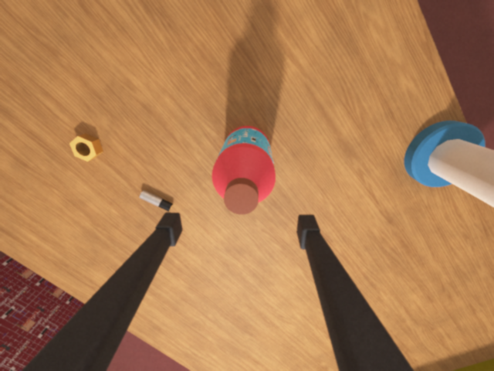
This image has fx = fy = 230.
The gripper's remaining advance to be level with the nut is 7.8 inches.
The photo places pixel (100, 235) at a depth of 15.9 inches.
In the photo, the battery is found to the left of the gripper.
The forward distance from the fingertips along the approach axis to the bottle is 3.2 inches.
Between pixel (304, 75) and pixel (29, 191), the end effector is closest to pixel (304, 75).
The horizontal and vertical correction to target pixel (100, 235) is 10.5 inches to the left and 7.1 inches down.
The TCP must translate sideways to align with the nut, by 9.5 inches to the left.
